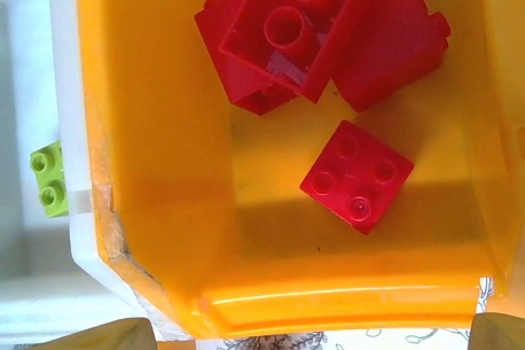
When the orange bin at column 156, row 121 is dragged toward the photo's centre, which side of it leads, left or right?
Right
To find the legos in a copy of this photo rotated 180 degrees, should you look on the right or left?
Left
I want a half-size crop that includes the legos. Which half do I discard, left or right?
Left
